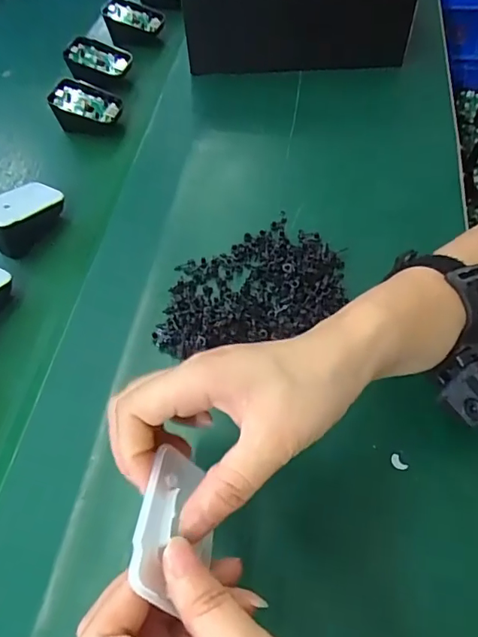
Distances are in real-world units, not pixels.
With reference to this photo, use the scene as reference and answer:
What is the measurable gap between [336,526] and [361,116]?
0.387 meters

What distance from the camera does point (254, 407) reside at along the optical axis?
0.225 m

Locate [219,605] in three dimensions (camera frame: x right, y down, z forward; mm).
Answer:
(-8, 108, 194)

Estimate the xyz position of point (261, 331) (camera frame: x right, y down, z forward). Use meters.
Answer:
(0.016, 0.009, 0.359)

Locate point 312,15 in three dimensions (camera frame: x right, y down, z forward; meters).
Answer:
(0.074, -0.305, 0.508)

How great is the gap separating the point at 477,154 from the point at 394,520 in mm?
573

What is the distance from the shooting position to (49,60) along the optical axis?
29.96 inches

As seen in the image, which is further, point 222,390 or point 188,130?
point 188,130

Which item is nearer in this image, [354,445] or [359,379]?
[359,379]

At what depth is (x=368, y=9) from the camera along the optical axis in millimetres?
499

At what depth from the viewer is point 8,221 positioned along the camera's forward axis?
0.399 metres

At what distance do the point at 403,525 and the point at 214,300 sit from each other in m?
0.194

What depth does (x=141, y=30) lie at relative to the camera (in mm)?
577

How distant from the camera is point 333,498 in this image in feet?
1.001

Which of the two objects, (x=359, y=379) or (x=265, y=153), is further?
(x=265, y=153)

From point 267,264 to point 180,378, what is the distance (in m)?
0.189

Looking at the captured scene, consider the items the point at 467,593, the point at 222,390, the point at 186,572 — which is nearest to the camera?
the point at 186,572

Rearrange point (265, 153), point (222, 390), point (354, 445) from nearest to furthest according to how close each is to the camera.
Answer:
point (222, 390) → point (354, 445) → point (265, 153)

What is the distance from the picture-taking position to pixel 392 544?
29.1 centimetres

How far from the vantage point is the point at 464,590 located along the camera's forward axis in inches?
10.82

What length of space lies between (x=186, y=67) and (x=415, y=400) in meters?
0.433

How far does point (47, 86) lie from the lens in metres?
0.790

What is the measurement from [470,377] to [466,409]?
1.7cm
